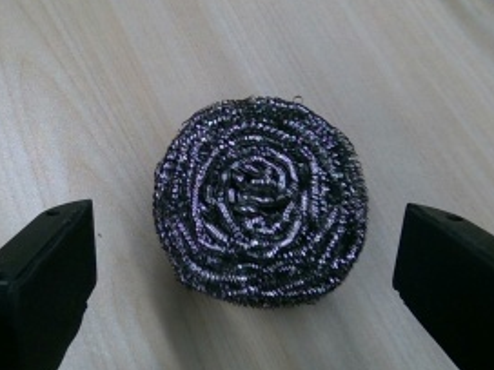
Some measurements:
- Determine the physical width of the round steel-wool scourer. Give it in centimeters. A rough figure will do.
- 5 cm.
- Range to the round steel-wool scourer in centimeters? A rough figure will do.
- 10 cm.
